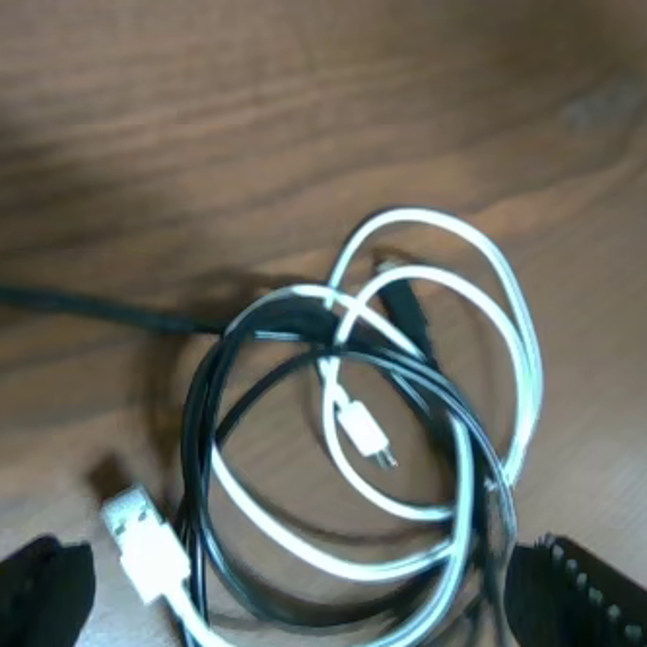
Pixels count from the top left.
**Question:** What distance lies between the white USB plug at pixel (140, 529) and the tips of the gripper? Roughly is fine. Say it as you would aloud.
**Answer:** three inches

**Question:** What distance lies between the coils at pixel (340, 467) and the tips of the gripper? Roughly is fine. Say it as you would aloud.
**Answer:** four inches

